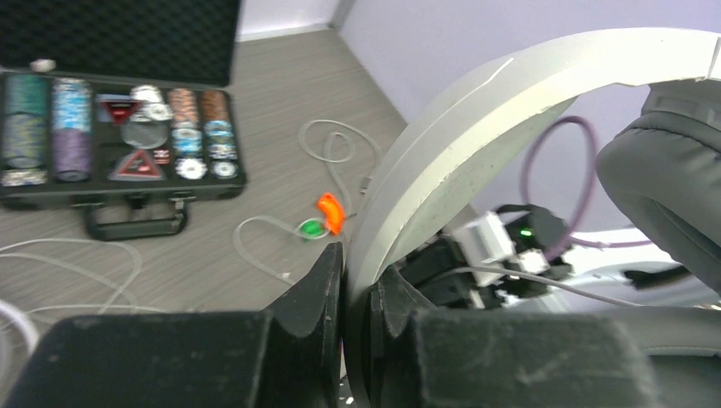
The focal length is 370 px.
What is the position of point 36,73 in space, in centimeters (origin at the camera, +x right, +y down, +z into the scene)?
(-49.1, -20.2, 55.2)

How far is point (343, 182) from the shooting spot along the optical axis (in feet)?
2.591

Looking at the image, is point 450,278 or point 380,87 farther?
point 380,87

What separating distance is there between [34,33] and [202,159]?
283 millimetres

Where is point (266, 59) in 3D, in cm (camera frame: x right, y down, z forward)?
(-21.9, -34.4, 85.4)

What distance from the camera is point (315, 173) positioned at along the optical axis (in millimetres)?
767

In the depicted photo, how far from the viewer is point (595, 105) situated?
0.695 meters

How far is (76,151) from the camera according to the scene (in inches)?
20.22

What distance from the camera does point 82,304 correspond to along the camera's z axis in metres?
0.492

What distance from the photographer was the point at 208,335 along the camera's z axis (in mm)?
35

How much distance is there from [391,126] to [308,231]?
1.312 feet

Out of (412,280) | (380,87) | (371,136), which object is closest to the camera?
(412,280)

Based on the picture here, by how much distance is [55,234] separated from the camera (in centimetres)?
51.6

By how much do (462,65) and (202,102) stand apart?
0.567 metres

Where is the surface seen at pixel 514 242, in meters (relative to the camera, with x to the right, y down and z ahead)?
(0.161, 0.038, 0.382)

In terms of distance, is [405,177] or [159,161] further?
[159,161]

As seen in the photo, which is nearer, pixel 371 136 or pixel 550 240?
pixel 550 240

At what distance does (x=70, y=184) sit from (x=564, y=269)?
0.666m

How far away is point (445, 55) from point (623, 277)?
0.591m

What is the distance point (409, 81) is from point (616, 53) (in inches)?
36.33

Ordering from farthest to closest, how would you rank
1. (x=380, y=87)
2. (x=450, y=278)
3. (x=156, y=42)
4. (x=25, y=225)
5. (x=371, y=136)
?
1. (x=380, y=87)
2. (x=371, y=136)
3. (x=156, y=42)
4. (x=25, y=225)
5. (x=450, y=278)

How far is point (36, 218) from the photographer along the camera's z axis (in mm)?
513

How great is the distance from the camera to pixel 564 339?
3.4cm
